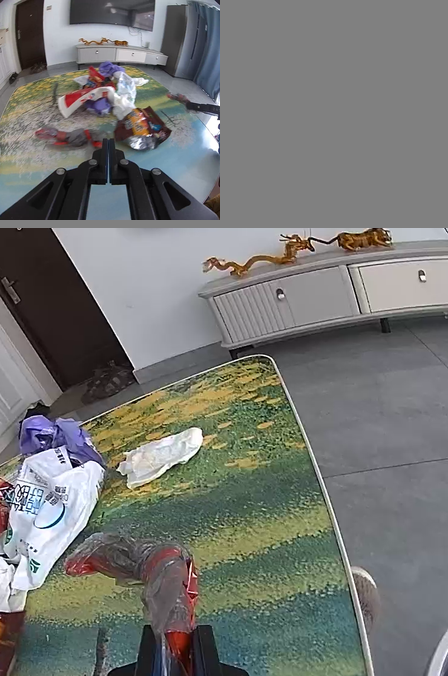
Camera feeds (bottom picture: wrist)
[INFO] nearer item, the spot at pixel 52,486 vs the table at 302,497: table at 302,497
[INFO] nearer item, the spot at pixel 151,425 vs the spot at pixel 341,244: spot at pixel 151,425
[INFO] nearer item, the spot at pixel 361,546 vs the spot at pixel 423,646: spot at pixel 423,646
